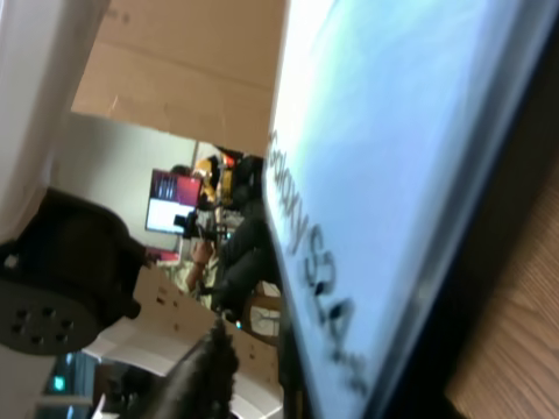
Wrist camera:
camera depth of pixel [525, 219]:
12.4 in
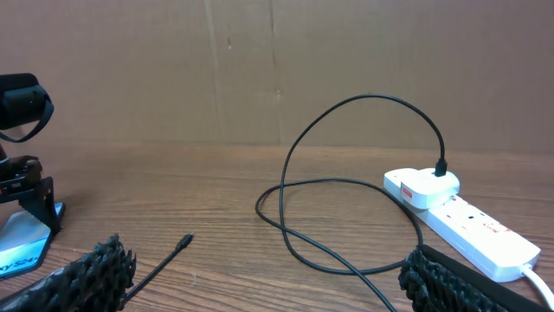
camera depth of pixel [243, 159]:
23.6 in
